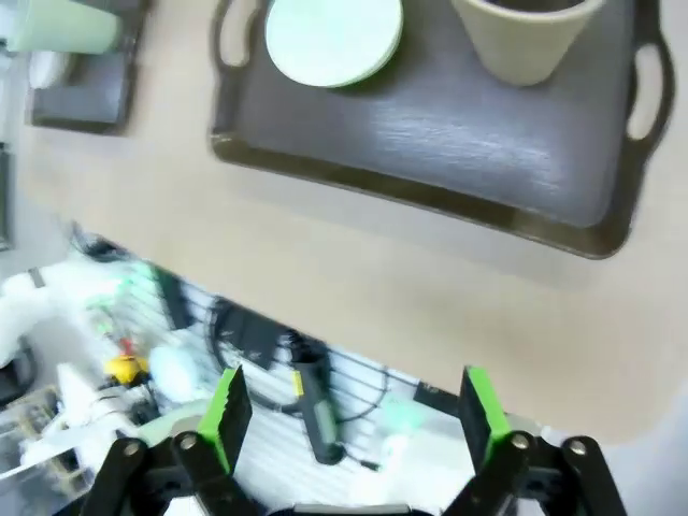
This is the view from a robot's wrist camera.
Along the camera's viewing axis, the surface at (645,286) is 26 cm out.
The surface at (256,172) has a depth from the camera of 38 cm.
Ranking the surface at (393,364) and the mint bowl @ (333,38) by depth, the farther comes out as the surface at (393,364).
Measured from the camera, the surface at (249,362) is 63 cm away.
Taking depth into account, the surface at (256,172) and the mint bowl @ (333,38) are 16 cm apart.
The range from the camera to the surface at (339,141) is 33 cm.
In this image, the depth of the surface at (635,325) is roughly 27 cm.
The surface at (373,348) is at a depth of 37 cm.
